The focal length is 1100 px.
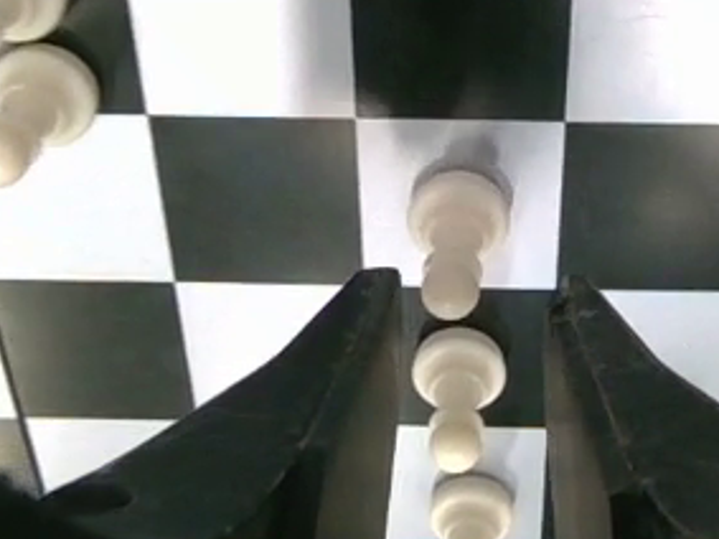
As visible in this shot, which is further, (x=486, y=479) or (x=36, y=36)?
(x=486, y=479)

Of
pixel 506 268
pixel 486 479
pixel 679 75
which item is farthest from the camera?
pixel 486 479

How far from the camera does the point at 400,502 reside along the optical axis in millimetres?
215

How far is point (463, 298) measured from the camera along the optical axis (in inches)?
6.18

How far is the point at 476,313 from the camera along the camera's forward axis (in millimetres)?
186

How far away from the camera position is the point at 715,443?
84 millimetres

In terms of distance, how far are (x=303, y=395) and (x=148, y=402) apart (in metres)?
0.112

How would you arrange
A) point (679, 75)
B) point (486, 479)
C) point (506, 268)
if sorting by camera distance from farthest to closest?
point (486, 479), point (506, 268), point (679, 75)

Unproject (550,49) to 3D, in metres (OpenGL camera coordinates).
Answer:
(0.028, 0.032, -0.155)

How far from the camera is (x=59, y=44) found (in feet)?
0.537

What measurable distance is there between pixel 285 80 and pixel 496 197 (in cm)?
3.7

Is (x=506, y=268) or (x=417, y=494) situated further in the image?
(x=417, y=494)

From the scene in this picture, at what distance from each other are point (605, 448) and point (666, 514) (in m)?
0.020

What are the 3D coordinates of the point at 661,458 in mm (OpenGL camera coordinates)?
(23, -14, -81)

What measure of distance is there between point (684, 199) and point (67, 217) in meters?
0.098

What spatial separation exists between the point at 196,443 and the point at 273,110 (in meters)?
0.085

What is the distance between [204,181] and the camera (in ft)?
0.575

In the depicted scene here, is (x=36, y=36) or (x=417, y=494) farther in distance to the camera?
(x=417, y=494)

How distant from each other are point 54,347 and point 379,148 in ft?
0.232

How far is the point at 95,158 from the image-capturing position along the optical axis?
17.5 centimetres

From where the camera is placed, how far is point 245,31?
0.159m

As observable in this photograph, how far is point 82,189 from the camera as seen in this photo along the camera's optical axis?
17.9 centimetres

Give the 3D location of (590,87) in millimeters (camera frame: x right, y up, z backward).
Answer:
(34, 27, -158)
